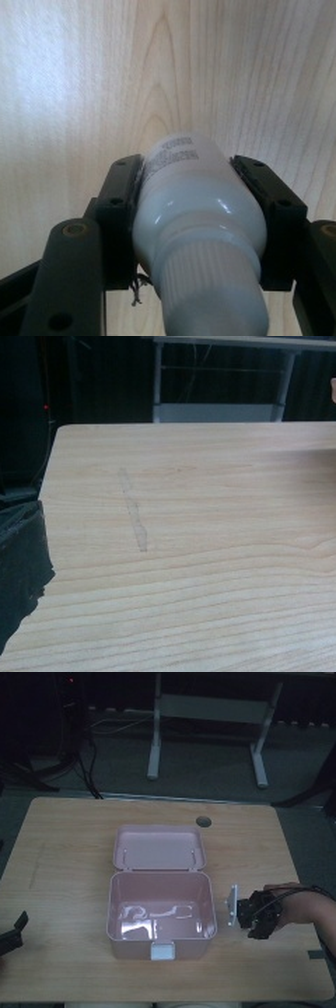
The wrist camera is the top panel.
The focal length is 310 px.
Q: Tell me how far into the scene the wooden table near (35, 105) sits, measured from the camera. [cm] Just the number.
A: 15.0
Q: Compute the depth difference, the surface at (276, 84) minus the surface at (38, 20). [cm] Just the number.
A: 2.0
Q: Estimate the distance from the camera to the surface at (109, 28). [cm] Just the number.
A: 14.0
